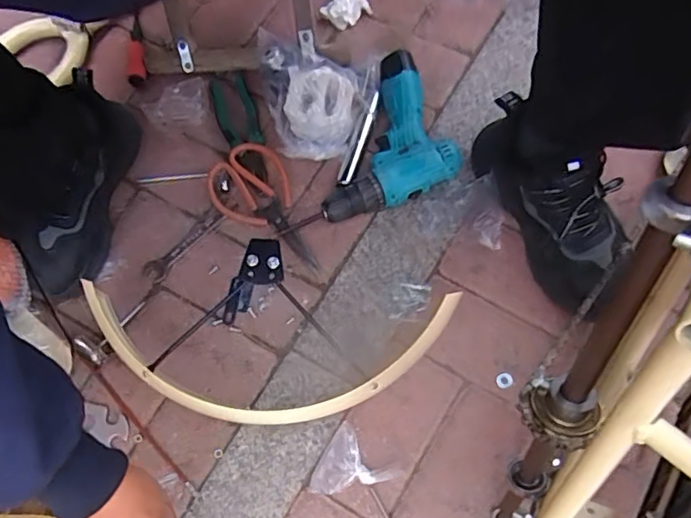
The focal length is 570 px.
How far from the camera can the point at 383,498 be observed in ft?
2.029

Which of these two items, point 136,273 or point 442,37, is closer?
point 136,273

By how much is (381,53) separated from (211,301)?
41.8 cm

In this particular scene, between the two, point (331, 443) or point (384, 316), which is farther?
point (384, 316)

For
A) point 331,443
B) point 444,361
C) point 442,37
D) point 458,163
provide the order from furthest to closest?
point 442,37
point 458,163
point 444,361
point 331,443

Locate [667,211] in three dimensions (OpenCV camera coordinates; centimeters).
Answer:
(16.5, -2.3, 30.6)

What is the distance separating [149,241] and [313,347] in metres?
0.265

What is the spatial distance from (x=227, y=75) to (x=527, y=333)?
1.770 ft

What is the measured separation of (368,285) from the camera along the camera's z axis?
2.368ft

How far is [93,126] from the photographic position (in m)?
0.702

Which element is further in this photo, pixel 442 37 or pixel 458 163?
pixel 442 37

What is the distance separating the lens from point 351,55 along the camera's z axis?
83.4cm

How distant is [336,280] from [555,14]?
0.357m

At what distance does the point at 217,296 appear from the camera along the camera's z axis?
0.728m

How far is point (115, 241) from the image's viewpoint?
746mm

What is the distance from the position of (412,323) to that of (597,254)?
0.219 metres

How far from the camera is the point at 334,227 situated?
756 mm

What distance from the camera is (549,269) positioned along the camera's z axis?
676 millimetres

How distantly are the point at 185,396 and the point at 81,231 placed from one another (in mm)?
249

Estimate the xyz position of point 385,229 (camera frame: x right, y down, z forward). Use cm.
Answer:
(5.0, -3.5, 74.8)

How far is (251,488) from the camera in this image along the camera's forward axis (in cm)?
63.1

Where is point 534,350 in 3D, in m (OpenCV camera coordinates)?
(0.223, 0.111, 0.674)

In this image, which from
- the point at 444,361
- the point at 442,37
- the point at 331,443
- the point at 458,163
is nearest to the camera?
the point at 331,443
